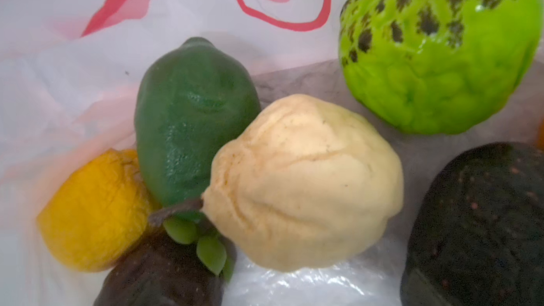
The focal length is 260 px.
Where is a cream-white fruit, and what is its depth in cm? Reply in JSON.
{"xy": [304, 182], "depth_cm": 8.8}
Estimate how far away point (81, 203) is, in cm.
12.9
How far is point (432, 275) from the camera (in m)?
0.095
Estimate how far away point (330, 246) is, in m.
0.092
